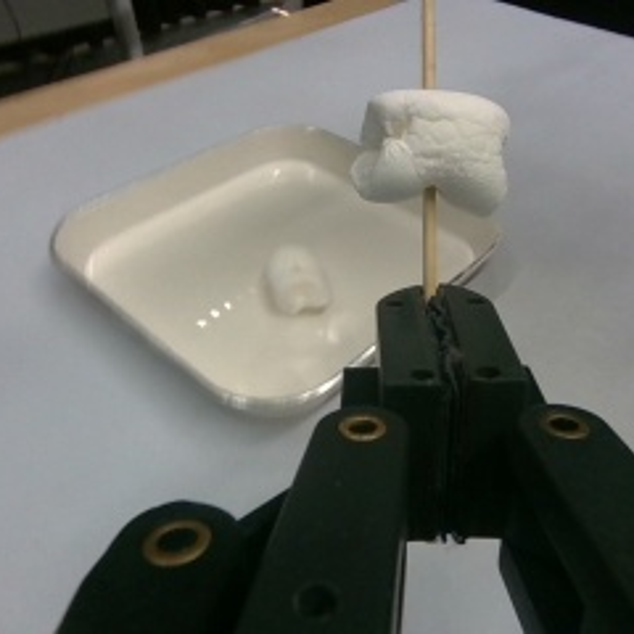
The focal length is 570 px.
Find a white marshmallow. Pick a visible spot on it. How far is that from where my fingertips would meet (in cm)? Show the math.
Where the fingertips would meet: at (427, 350), depth ≈ 11.2 cm
White marshmallow: at (437, 149), depth ≈ 13.5 cm
Ahead = object depth - fingertip depth = 13.5 - 11.2 = 2.3 cm
Right of the fingertips ≈ 0.5 cm
Down from the fingertips ≈ -4.6 cm
Straight-line distance = √(ahead² + right² + down²) = √(2.3² + 0.5² + (-4.6)²) = 5.2 cm
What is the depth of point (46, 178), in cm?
29.9
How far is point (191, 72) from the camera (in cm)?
42.7
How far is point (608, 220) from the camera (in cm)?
29.1
